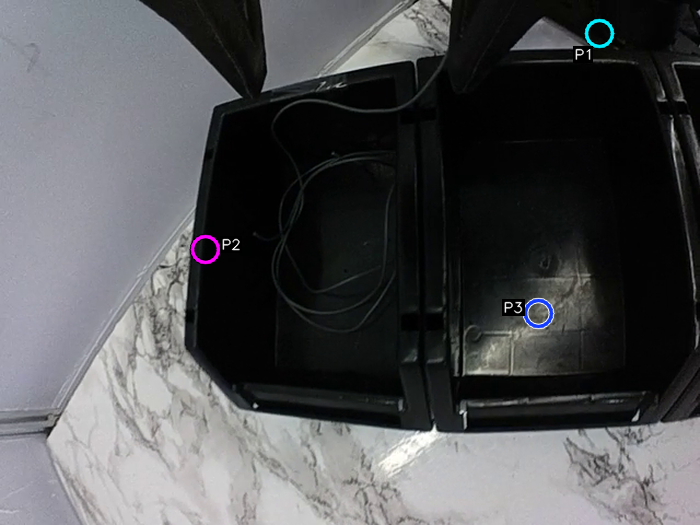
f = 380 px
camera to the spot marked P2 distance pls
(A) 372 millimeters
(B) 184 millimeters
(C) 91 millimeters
B
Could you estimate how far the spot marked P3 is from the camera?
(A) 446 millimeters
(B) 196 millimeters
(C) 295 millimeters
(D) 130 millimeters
B
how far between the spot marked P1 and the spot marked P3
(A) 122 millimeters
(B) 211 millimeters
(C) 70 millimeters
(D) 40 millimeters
B
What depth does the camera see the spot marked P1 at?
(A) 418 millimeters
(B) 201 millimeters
B
